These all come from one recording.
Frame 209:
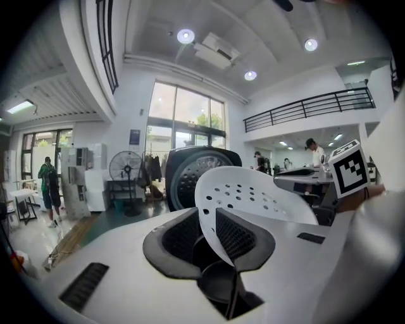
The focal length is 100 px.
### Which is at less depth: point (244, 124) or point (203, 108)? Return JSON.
{"result": "point (203, 108)"}

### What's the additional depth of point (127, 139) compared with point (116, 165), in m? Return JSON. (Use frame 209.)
{"result_m": 0.56}

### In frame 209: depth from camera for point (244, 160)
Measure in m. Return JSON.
{"result_m": 4.90}

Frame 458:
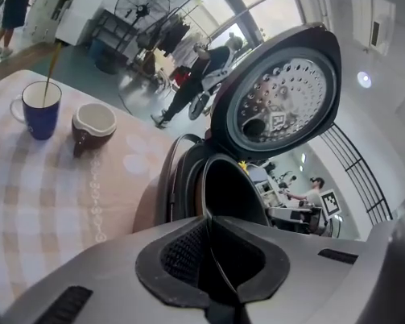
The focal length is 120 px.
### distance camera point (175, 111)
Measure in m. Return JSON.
{"result_m": 1.63}

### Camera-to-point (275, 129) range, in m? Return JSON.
{"result_m": 0.18}

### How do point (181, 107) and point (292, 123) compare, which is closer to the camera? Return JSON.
{"result": "point (292, 123)"}

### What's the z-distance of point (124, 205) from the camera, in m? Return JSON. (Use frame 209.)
{"result_m": 1.76}

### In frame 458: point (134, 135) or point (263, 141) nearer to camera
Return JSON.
{"result": "point (263, 141)"}

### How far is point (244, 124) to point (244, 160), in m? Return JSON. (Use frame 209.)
{"result_m": 2.00}

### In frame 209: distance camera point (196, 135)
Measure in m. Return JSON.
{"result_m": 3.76}

